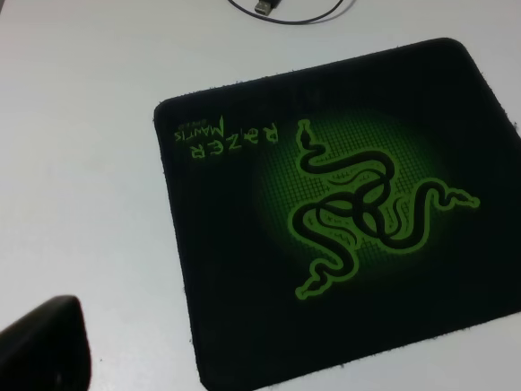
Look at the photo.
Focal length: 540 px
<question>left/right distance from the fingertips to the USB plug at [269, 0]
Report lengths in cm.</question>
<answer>2.2 cm left or so.</answer>
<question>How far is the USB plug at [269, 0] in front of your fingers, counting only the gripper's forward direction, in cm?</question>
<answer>Close to 44.3 cm.</answer>
